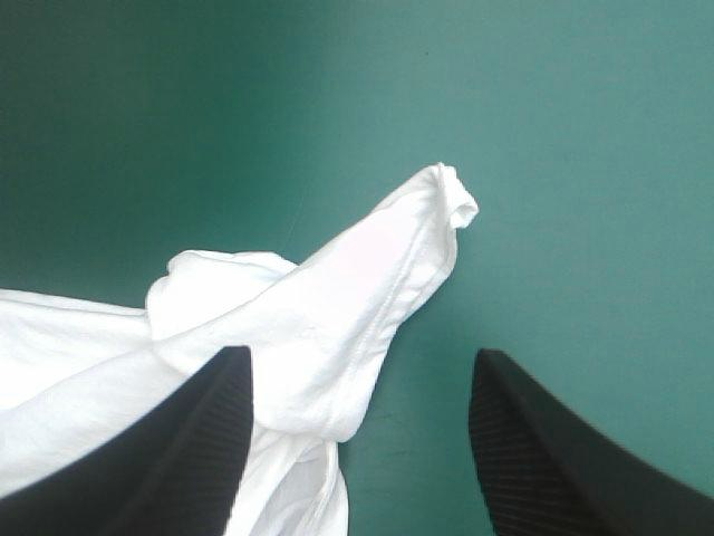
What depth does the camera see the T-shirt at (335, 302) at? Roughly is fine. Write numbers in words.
Three hundred six millimetres
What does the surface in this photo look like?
It is a plain, smooth, dark green surface.
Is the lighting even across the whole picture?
No, it's darker toward the upper left
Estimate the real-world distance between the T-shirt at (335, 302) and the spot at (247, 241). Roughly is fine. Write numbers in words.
Eighty-four millimetres
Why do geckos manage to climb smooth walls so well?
Their toe pads are covered in tiny hair-like structures that cling to surfaces.
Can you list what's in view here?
Crumpled white fabric and two dark gripper fingers
